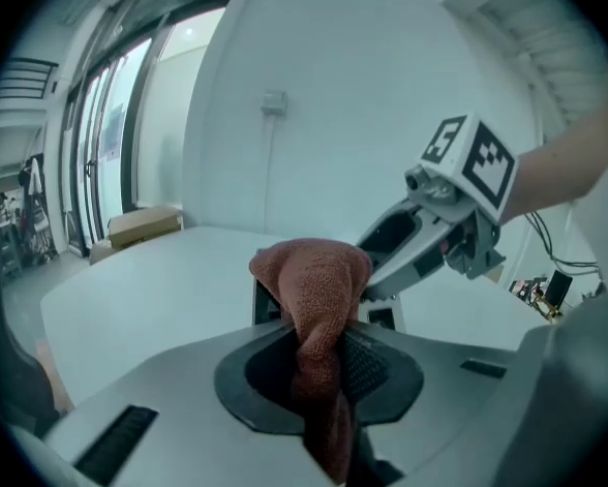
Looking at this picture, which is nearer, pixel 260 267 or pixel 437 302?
pixel 260 267

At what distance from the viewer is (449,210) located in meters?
0.103

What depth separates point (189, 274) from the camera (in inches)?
11.20

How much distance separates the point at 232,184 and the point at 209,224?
200mm

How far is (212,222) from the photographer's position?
2.004ft

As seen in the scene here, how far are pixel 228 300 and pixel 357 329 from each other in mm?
224

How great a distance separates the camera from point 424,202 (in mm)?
137

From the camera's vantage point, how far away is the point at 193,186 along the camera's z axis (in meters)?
0.556

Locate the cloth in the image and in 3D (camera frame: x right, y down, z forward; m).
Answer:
(314,291), at (0.006, 0.028, 0.090)

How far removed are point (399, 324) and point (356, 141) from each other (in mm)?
590

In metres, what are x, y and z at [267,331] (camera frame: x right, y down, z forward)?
(-0.022, 0.051, 0.083)

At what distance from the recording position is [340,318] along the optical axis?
3.21 inches

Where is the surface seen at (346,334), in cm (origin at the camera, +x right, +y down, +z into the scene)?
(2.4, 5.2, 8.0)

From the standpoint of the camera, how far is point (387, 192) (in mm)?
535

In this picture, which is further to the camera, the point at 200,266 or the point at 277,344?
the point at 200,266

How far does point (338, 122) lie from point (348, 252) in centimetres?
59.1

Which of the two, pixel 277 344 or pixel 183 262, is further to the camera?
pixel 183 262

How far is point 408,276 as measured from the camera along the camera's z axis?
119 millimetres
